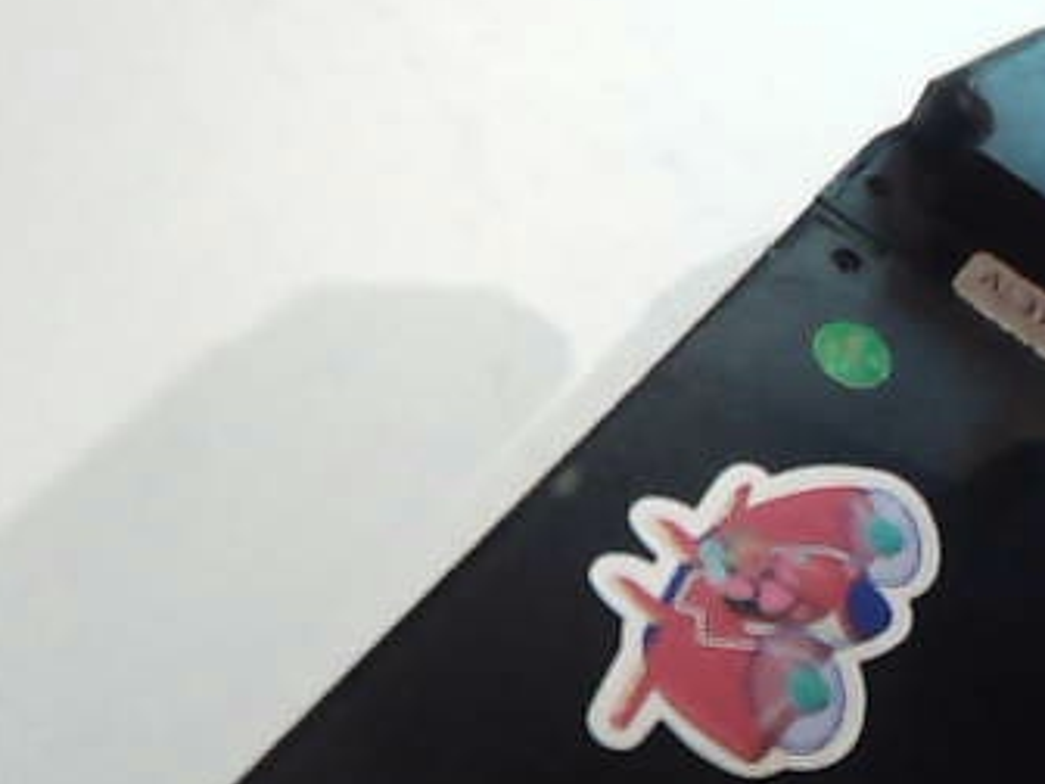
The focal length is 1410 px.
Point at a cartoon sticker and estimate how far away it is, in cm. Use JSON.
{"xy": [779, 583], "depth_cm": 15.6}
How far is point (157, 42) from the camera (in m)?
0.203
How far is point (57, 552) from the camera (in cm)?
16.6
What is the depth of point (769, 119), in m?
0.234
